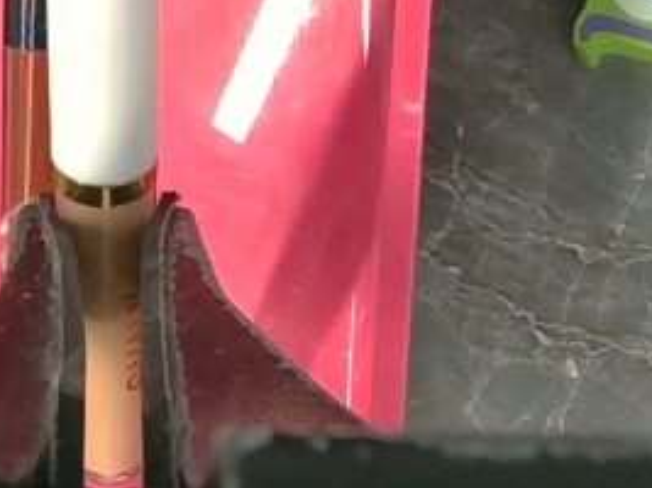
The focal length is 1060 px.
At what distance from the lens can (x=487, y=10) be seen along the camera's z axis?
239mm

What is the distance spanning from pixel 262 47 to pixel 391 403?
6.3 centimetres

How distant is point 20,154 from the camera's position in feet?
0.651

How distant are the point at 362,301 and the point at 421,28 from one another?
0.178ft

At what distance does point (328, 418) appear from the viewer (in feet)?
0.272

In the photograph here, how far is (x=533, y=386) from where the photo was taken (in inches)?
9.38

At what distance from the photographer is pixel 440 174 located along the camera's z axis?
243 mm

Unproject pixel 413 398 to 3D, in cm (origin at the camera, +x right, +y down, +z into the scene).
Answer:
(1.8, 3.3, 24.5)

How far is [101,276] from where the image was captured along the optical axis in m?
0.113

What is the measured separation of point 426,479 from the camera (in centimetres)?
3.5

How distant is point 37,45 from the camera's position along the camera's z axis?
190 mm

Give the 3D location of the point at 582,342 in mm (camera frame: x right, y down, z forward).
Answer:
(51, 19, 235)

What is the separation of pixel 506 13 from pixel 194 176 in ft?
0.282

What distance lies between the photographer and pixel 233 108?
0.616ft

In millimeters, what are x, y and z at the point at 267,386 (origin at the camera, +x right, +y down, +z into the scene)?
(-5, 11, 88)
